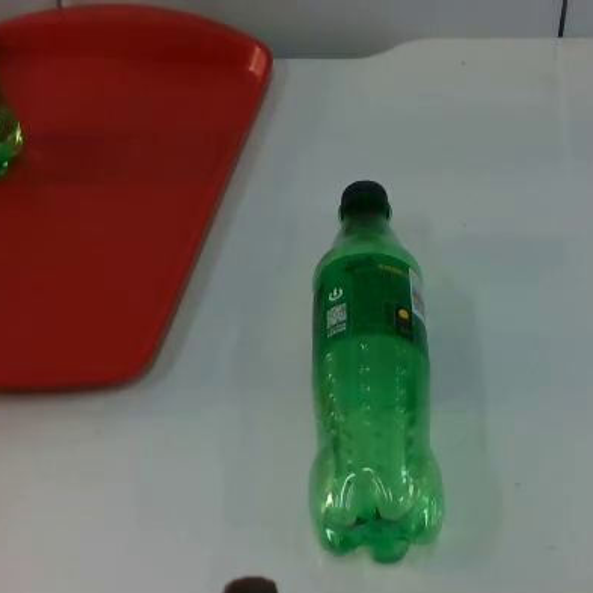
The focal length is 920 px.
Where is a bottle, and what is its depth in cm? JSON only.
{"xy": [376, 483], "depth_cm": 41.8}
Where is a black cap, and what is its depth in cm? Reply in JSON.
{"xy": [362, 196], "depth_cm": 54.8}
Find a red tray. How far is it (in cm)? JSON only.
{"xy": [38, 279], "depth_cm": 57.6}
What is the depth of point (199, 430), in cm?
49.4
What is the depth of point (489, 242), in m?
0.575
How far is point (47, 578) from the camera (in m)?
0.443
